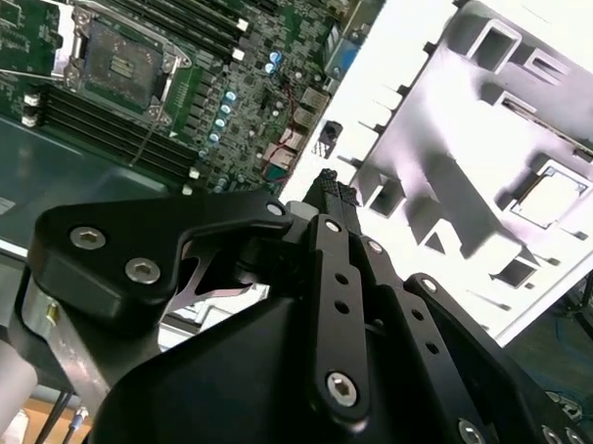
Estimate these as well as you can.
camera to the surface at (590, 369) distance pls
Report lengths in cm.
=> 172.3 centimeters.
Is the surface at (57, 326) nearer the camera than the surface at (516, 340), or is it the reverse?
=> The surface at (57, 326).
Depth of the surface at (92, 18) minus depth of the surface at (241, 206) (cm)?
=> 19.8 centimeters.
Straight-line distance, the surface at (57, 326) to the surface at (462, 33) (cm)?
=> 33.9 centimeters.
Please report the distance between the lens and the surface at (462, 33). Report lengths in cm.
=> 30.7 centimeters.
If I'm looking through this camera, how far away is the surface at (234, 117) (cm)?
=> 34.6 centimeters.
